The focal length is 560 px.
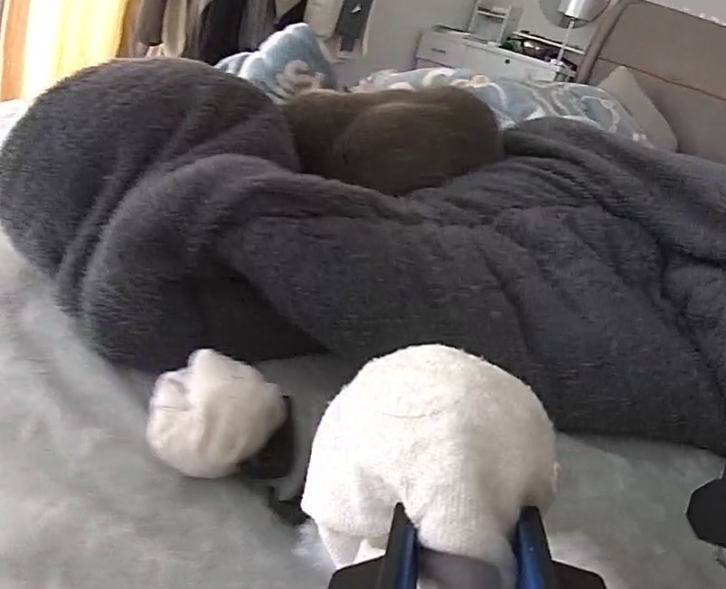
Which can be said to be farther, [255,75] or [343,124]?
[255,75]

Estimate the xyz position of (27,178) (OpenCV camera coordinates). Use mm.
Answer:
(-226, -85, 318)

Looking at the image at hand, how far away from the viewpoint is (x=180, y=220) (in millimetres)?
285

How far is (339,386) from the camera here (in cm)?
35.5

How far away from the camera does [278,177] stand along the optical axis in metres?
0.298

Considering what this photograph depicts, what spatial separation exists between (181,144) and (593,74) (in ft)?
6.509

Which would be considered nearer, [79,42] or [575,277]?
[575,277]

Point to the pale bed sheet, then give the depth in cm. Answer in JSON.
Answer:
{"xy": [63, 523], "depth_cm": 20.5}

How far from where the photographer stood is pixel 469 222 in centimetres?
41.2

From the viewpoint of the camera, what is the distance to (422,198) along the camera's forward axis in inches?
17.27

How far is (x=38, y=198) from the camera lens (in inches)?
12.66

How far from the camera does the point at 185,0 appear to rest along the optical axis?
1478 millimetres

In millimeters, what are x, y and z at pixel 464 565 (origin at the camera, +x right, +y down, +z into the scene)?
(19, 53, 98)

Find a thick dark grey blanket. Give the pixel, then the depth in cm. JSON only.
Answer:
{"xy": [516, 271], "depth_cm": 36.2}

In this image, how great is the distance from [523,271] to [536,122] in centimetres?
27.6

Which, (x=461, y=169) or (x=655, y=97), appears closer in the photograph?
(x=461, y=169)

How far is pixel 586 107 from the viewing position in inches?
57.16

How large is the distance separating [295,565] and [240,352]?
16.5 cm

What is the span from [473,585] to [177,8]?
5.841ft
